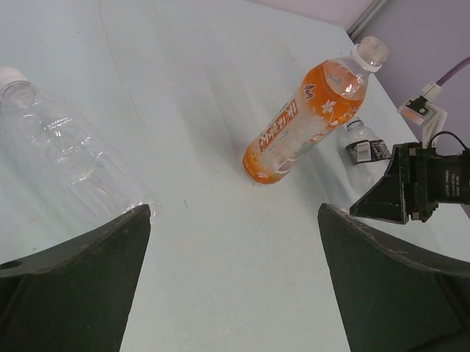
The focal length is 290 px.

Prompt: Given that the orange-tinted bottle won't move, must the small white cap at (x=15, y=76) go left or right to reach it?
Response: Right

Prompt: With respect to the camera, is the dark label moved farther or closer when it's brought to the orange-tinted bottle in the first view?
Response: Closer

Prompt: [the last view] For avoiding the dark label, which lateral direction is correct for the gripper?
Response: Left

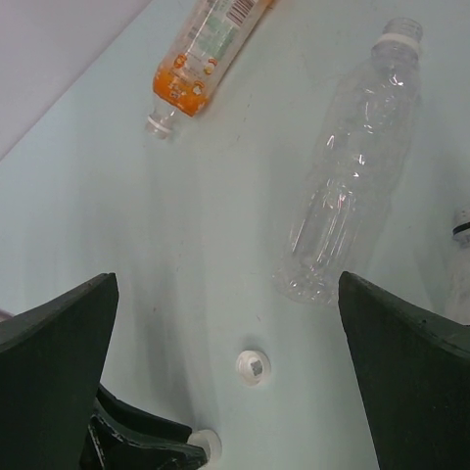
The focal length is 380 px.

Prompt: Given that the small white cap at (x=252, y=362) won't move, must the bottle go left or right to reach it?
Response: Left

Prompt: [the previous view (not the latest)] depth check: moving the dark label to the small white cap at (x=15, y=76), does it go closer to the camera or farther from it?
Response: Closer

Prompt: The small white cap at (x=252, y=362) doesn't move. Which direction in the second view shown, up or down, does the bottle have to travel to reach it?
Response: Down

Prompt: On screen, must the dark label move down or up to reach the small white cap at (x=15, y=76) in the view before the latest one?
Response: Up

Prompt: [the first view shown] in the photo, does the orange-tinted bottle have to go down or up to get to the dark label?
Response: Down

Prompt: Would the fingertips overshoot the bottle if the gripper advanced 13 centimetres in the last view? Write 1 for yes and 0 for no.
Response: 0

